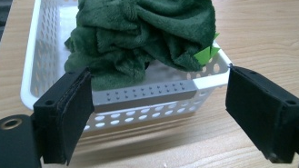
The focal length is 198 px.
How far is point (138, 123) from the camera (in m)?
0.21
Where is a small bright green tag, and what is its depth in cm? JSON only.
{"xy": [206, 53], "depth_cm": 18.5}
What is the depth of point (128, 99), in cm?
14.1
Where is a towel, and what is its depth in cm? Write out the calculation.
Pixel: (142, 33)
Edges: (70, 34), (213, 40)
Apparent size = √((213 − 70)² + (40 − 34)²) = 143 px
Actual size ≈ 14.3 cm
Distance = focal length × actual size ÷ apparent size = 198 × 14.3 ÷ 143 = 19.8 cm
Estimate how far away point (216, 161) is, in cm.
19.2
